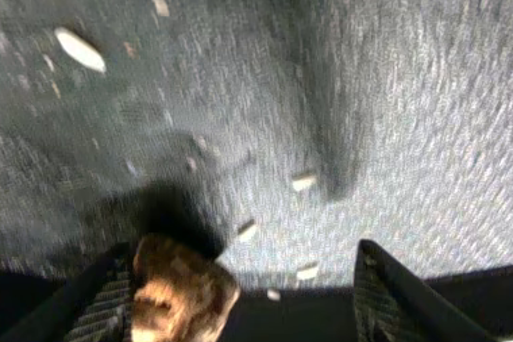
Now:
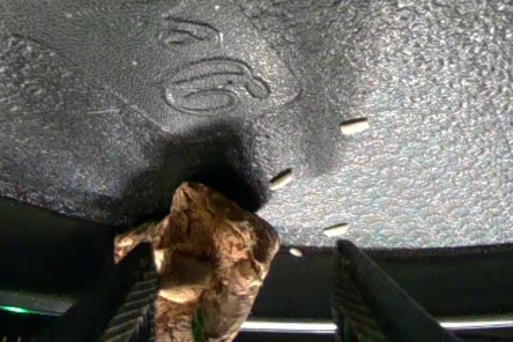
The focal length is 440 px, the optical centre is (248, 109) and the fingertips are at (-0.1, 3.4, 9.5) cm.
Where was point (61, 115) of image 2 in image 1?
[34, 189]
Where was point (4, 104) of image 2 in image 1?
out of view
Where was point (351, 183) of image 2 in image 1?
[314, 228]
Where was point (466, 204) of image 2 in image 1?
[426, 239]
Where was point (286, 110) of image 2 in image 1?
[240, 170]
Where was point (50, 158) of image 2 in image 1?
[28, 227]
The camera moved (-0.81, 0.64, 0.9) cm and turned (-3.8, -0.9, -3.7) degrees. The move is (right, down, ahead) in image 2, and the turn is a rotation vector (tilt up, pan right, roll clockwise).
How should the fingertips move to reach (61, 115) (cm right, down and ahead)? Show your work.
Match in image 1: (34, 189)
Lens distortion: small
Without the rotation = (34, 189) rotated by (3.8, 0.9, 3.7) degrees = (41, 145)
Shift in y = 145 - 115 = 30 px
Pixels from centre = 145 - 109 = 36 px
Depth = (focal length · move down - pixels from centre · move ahead) / shift = (440 · 0.64 - 36 · 0.9) / 30 = (281.6 - 32.4) / 30 = 249.2 / 30 = 8.3 cm
Right of the camera = (x - centre x) · depth / focal length = (61 - 248) · 8.3 / 440 = -3.5 cm
Down from the camera = (y - centre y) · depth / focal length = (115 - 109) · 8.3 / 440 = 0.1 cm
From the fingertips = (right, down, depth) - fingertips = (-3.5, 0.1, 8.3) - (-0.1, 3.4, 9.5) = (-3.4, -3.3, -1.2) cm
Between the fingers? no
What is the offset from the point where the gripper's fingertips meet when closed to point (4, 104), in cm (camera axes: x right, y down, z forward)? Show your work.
Match in image 1: out of view, so can't triangulate
Estimated depth ≈ 7.8 cm
Right of the camera = (x - centre x) · depth / focal length = (4 - 248) · 7.8 / 440 = -4.3 cm
Down from the camera = (y - centre y) · depth / focal length = (104 - 109) · 7.8 / 440 = -0.1 cm
From the fingertips = (right, down, depth) - fingertips = (-4.3, -0.1, 7.8) - (-0.1, 3.4, 9.5) = (-4.2, -3.5, -1.7) cm
Between the fingers? no
